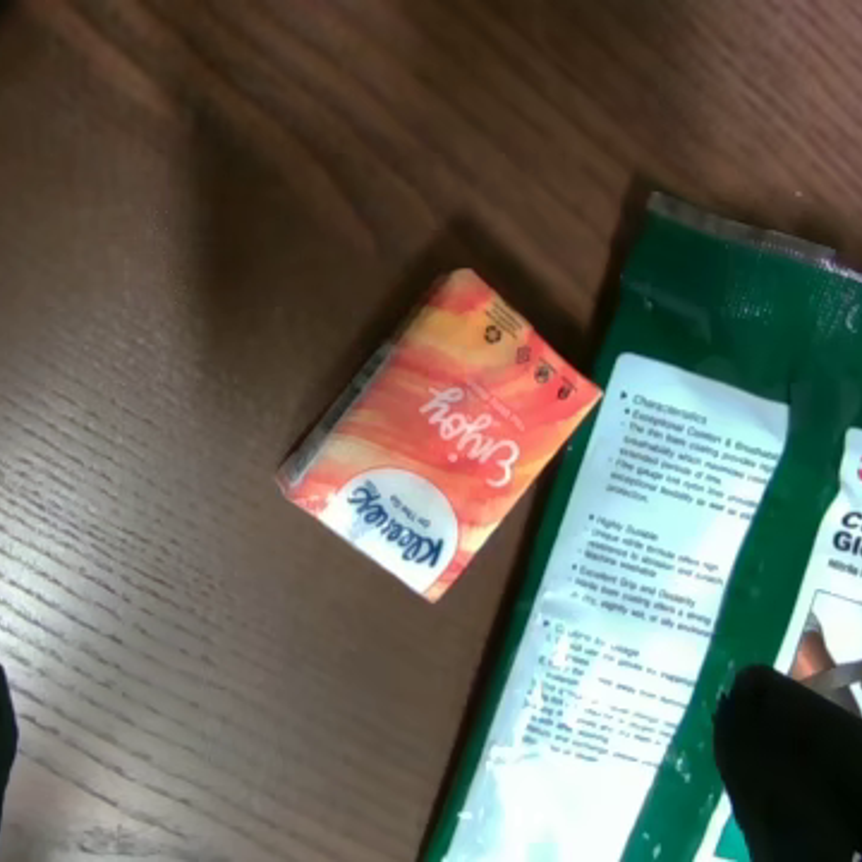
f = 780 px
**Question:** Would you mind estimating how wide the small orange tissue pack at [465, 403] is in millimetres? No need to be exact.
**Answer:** 73

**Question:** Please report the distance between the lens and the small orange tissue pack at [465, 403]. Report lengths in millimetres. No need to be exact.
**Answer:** 201

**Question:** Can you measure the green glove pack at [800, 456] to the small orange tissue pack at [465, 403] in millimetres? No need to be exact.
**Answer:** 99

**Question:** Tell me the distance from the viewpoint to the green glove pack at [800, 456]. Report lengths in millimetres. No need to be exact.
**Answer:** 218

